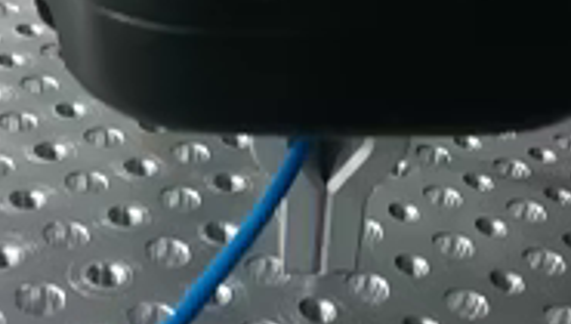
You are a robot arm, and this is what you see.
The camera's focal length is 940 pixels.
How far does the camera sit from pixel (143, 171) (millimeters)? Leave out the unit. 210
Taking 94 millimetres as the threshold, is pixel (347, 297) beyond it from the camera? yes
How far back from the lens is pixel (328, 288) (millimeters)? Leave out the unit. 182
